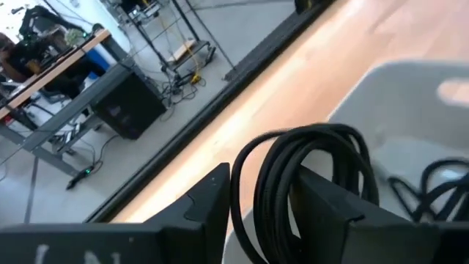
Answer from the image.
Query: To get the tray at (410, 95) out of the picture by the longest sideways route, do I slide it right or left?
A: left B: right
Result: A: left
Query: After the wrist spins the camera 180 degrees about its viewing axis, where does the tray at (410, 95) appear, left or right?
A: right B: left
Result: B: left
